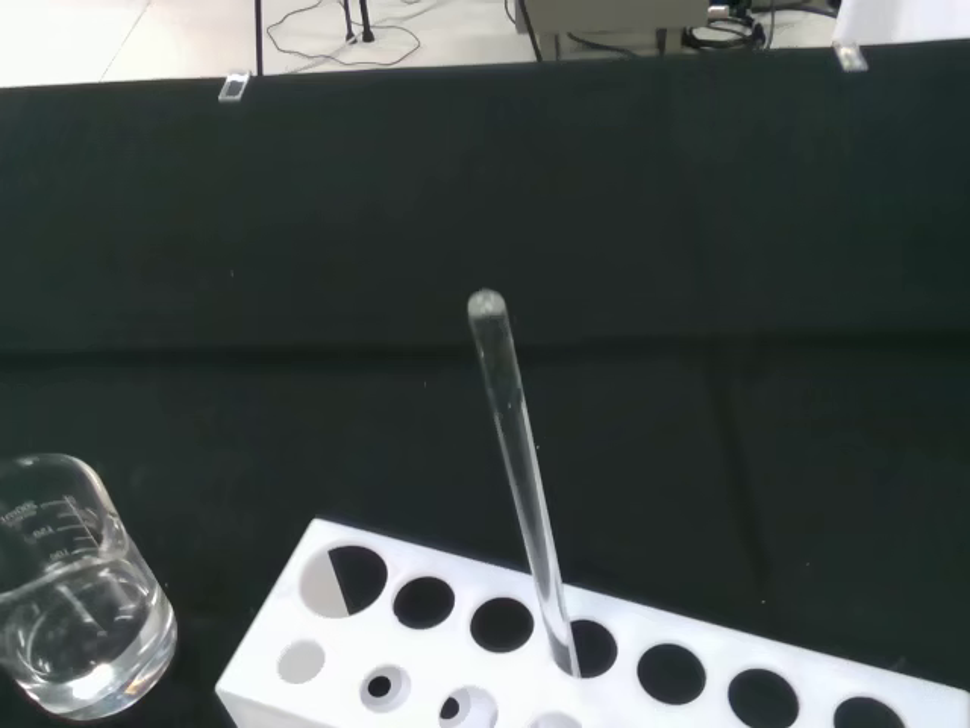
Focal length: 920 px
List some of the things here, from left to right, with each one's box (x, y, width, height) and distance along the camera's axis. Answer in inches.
- glass beaker: [0, 455, 177, 265]; 14.1 in
- white test tube rack: [217, 520, 753, 208]; 12.3 in
- clear plastic clip: [218, 71, 32, 32]; 30.2 in
- black cable: [682, 17, 83, 35]; 90.2 in
- clear plastic clip: [832, 41, 36, 32]; 29.5 in

